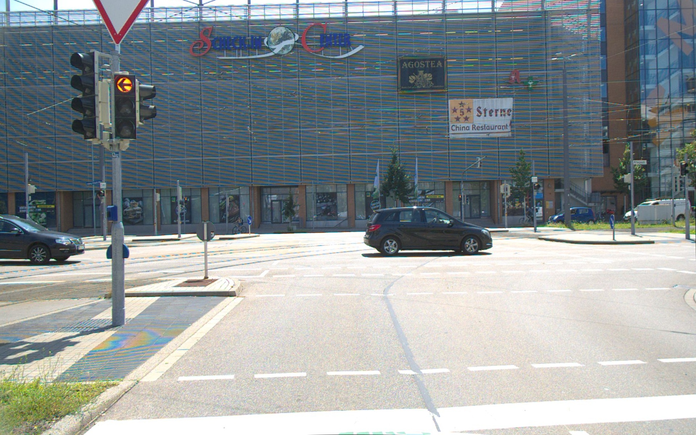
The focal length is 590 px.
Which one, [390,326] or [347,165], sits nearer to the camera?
[390,326]

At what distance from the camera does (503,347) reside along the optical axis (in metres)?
6.66

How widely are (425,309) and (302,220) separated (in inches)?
2188

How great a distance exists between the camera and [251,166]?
2515 inches

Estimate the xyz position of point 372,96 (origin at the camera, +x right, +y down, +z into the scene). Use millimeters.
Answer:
(2068, -12129, 63616)

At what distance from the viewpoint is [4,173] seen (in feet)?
211

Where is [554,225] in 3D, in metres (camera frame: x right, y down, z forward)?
(14.72, 0.78, 42.88)

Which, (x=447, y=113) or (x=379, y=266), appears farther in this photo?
(x=447, y=113)

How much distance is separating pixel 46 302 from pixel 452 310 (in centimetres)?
684

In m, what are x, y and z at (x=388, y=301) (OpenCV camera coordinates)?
(0.60, 1.45, 10.15)

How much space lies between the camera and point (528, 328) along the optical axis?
775 centimetres

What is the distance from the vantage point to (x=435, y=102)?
208 feet

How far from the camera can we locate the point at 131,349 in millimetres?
6446

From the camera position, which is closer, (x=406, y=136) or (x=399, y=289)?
(x=399, y=289)

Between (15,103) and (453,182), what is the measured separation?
4917 cm

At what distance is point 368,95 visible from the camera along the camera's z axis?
6358 cm

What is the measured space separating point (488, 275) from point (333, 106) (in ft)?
170

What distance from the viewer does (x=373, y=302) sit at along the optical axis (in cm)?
990

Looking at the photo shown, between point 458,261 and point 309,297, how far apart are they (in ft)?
24.3

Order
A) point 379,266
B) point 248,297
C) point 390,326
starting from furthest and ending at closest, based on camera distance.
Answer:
point 379,266, point 248,297, point 390,326

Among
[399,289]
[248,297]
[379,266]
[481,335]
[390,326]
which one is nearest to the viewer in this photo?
[481,335]

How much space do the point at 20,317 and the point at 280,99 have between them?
56845 millimetres

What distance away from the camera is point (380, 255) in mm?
19382
